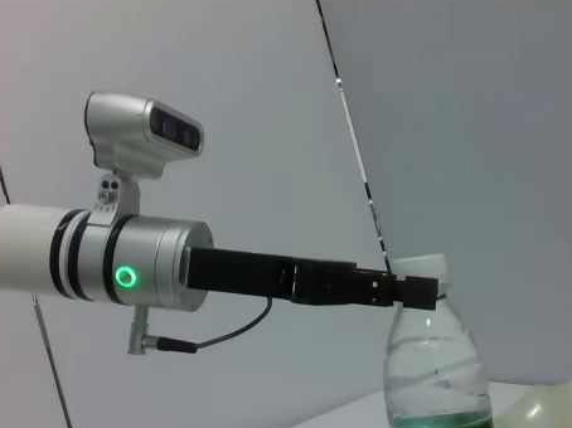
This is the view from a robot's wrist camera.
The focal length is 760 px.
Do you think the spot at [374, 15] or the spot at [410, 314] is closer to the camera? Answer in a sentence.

Of the two, the spot at [374, 15] and the spot at [410, 314], the one nearest the camera is the spot at [410, 314].

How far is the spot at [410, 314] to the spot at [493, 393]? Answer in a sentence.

The spot at [493, 393] lies at a distance from the spot at [410, 314] of about 420 millimetres.

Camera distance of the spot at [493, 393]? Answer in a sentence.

The camera is separated from the spot at [493, 393] by 790 millimetres.

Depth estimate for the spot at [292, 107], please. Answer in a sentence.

The spot at [292, 107] lies at roughly 947 millimetres from the camera.

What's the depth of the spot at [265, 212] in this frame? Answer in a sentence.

Seen from the camera, the spot at [265, 212] lies at a depth of 919 millimetres.

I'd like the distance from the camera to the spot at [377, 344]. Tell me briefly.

The scene depth at the spot at [377, 344] is 952 millimetres.

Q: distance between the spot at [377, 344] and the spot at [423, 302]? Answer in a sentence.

Between the spot at [377, 344] and the spot at [423, 302], the distance is 545 millimetres.

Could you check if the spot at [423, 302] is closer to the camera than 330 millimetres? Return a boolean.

false

